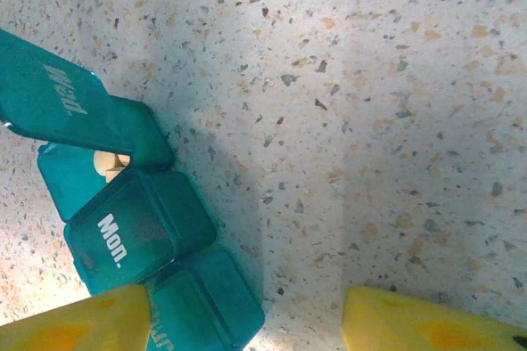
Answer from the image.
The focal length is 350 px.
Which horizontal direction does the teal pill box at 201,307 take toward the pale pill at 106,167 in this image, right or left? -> left
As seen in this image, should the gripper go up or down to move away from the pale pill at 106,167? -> down
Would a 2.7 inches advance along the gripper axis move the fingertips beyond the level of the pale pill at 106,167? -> Yes.
